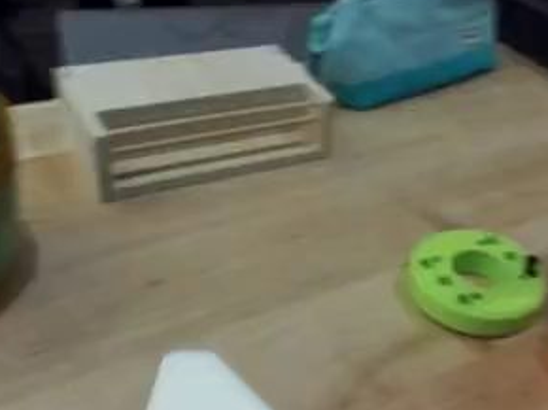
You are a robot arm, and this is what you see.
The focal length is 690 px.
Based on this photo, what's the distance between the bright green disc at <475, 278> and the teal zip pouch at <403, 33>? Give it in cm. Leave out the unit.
29.0
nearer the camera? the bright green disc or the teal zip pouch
bright green disc
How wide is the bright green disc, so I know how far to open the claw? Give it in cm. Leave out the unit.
8.8
